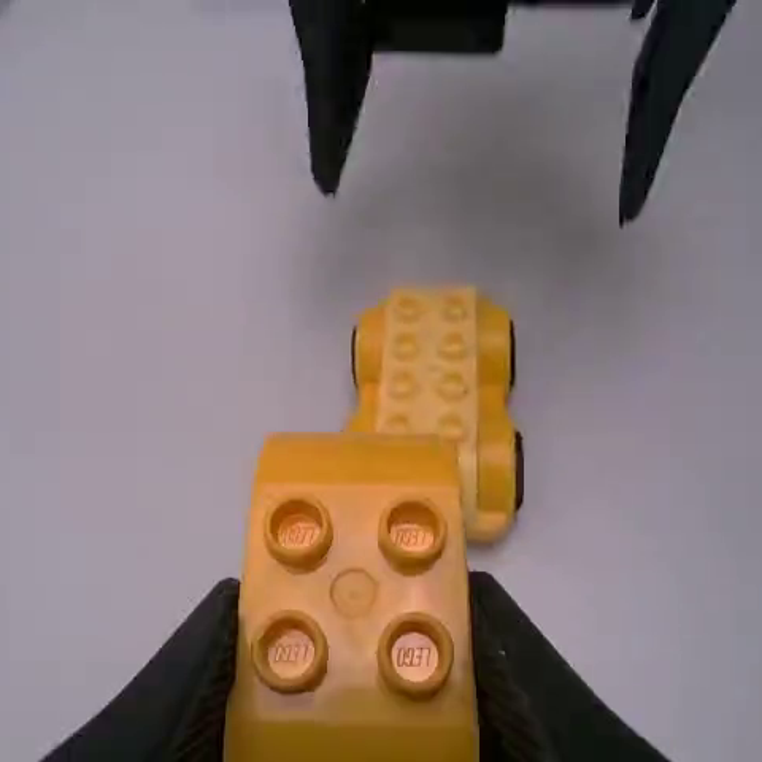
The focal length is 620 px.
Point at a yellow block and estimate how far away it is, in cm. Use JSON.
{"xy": [356, 665], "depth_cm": 8.4}
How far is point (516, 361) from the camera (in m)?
0.246
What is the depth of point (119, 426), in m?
0.256
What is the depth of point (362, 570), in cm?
9.0
